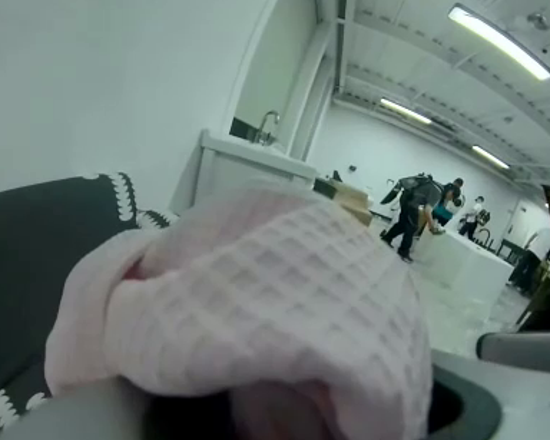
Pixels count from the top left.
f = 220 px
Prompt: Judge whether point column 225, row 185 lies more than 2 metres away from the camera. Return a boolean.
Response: false

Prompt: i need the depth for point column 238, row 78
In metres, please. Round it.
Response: around 0.96 metres

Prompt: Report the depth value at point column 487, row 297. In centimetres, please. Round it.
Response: around 175 centimetres

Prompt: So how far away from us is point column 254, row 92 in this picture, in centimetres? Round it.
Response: around 152 centimetres

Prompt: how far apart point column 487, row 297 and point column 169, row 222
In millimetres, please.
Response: around 3241 millimetres

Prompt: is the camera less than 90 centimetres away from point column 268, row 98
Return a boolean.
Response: false

